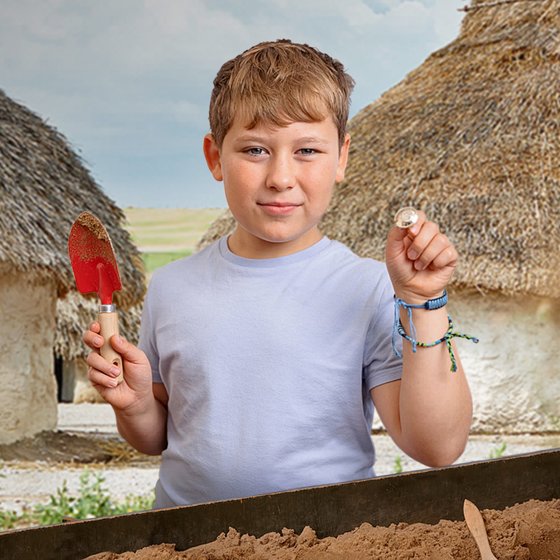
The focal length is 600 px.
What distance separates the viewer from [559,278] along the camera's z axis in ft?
11.1

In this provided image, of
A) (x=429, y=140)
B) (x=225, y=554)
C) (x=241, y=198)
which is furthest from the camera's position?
(x=429, y=140)

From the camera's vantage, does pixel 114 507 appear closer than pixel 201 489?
No

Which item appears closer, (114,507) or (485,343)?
(114,507)

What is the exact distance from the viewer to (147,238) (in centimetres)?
338

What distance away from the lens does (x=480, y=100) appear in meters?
3.49

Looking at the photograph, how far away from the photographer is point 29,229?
2924 millimetres

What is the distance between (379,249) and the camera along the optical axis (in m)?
3.52

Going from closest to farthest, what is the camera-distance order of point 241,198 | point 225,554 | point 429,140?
point 225,554, point 241,198, point 429,140

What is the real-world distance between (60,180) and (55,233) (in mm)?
312

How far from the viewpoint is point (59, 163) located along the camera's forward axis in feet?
10.3

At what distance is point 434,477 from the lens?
62 centimetres

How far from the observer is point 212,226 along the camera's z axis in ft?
11.1

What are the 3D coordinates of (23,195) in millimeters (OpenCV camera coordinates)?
(-1252, -411, 2939)

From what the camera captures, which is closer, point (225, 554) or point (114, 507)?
point (225, 554)

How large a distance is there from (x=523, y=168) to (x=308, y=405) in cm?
309

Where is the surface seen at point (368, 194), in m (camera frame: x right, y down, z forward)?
(0.53, -0.51, 3.59)

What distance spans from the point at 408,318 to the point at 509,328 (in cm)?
318

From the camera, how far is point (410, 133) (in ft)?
11.7

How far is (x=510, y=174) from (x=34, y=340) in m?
2.78

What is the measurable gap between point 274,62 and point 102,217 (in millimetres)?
2710

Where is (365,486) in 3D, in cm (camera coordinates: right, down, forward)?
(9, 21, 60)

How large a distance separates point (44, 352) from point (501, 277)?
2.57 meters
